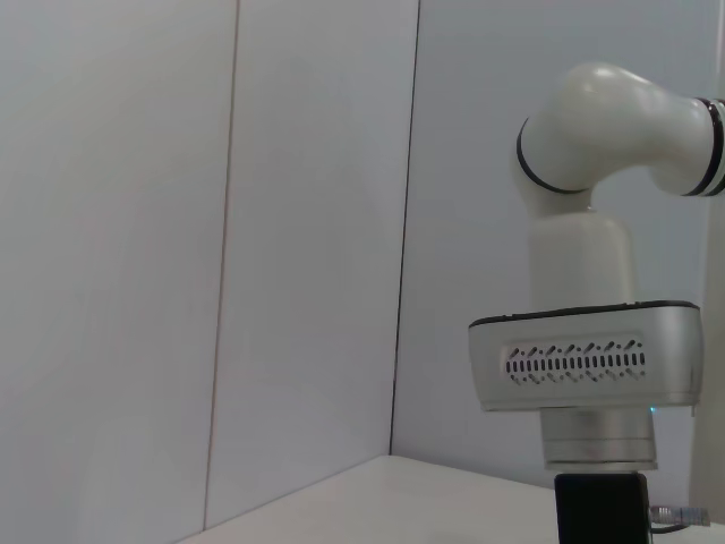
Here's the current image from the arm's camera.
Prompt: how far away is the point at (x=375, y=393) from the camera in this shot
Answer in meters. Reply in plain English.
Response: The point at (x=375, y=393) lies at roughly 0.972 m from the camera.

Prompt: Using depth, how far is the point at (x=416, y=527) from the point at (x=462, y=170) (meters)? Reply in plain English.
Response: The Euclidean distance from the point at (x=416, y=527) to the point at (x=462, y=170) measures 0.499 m.

Prompt: Now find how far the point at (x=600, y=382) is from the point at (x=714, y=62). Answer in meters. Reply in plain English.
Response: The estimated distance from the point at (x=600, y=382) to the point at (x=714, y=62) is 0.621 m.

